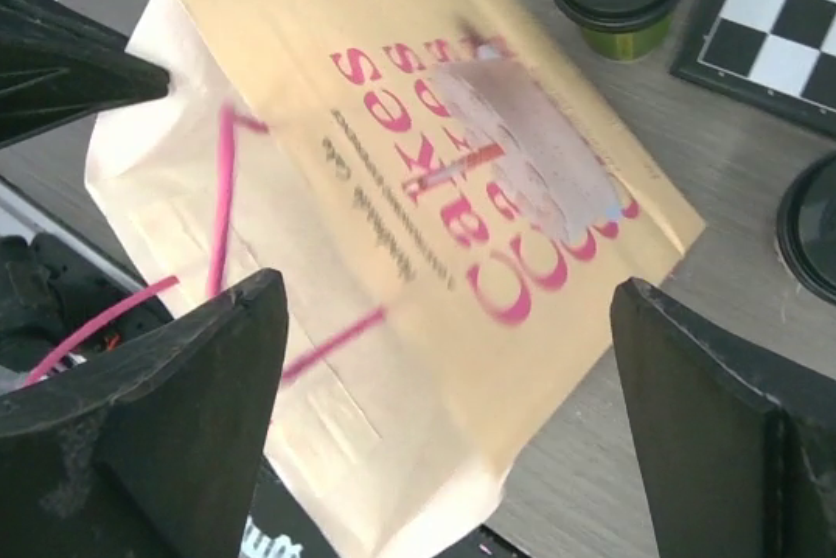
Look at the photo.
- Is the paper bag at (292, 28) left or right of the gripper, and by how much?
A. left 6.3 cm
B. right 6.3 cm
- A
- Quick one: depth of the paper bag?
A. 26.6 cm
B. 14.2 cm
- A
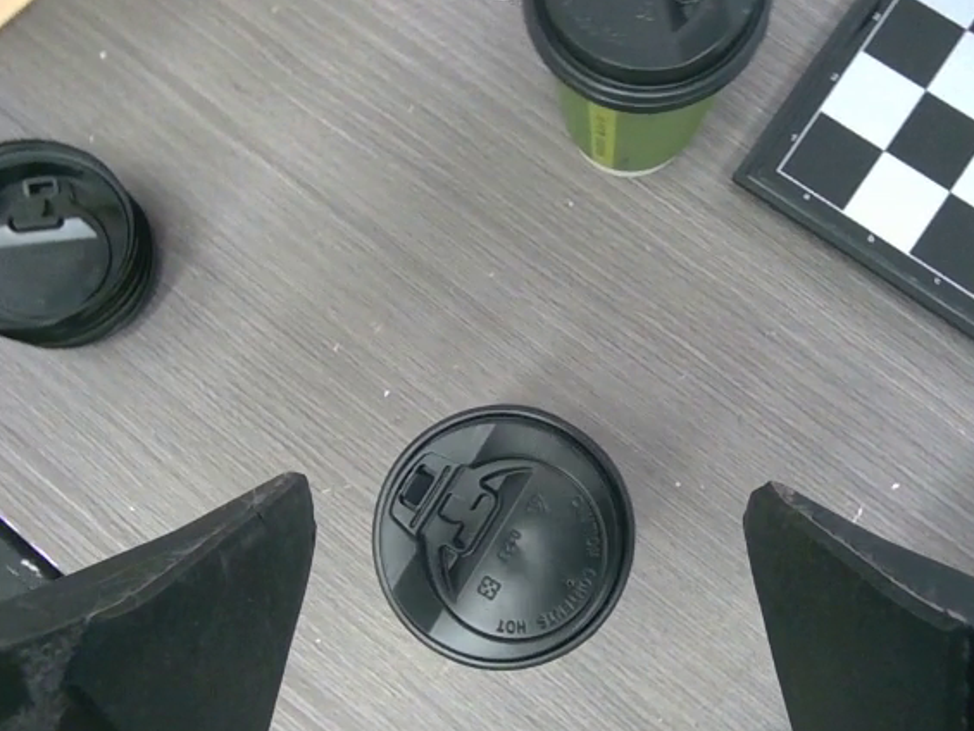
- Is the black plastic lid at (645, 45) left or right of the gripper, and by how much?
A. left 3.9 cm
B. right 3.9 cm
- B
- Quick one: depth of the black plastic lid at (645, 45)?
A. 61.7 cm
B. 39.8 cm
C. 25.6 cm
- C
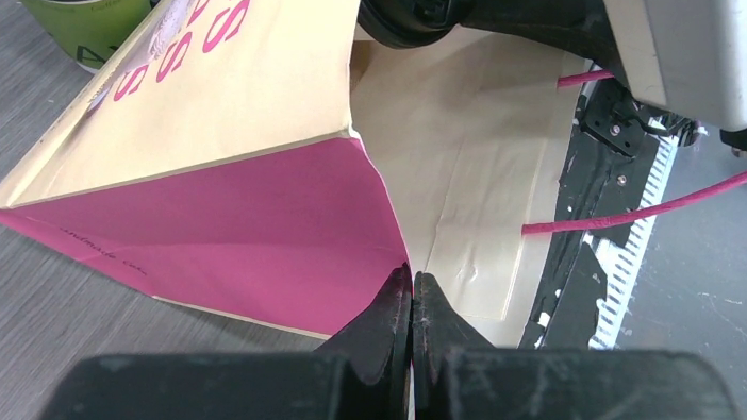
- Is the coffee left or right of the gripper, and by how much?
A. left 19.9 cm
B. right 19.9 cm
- A
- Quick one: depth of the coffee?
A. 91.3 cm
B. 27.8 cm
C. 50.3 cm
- B
